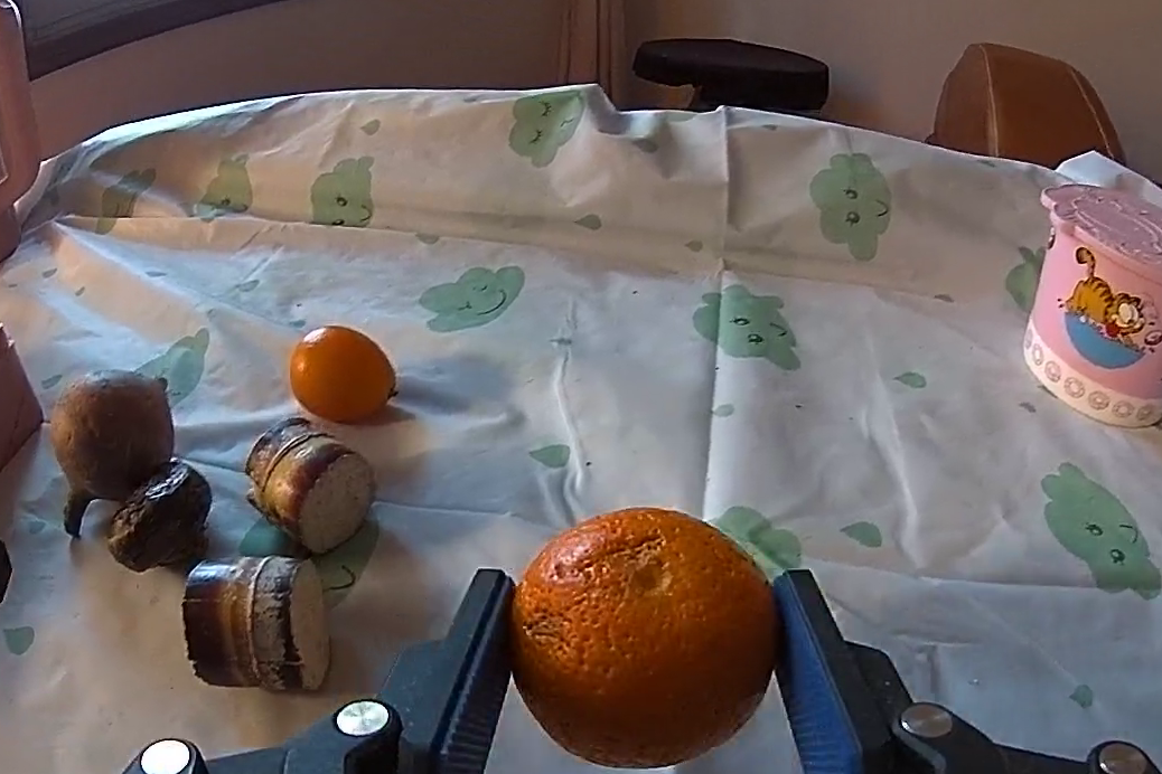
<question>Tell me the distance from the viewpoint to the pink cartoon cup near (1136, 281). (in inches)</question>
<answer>8.6 in.</answer>
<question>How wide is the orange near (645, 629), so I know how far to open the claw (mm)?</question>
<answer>41 mm.</answer>
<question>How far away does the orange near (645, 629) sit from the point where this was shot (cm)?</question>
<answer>9.7 cm.</answer>
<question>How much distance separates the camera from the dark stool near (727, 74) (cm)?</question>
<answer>178.2 cm.</answer>
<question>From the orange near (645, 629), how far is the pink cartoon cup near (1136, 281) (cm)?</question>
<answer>24.8 cm.</answer>
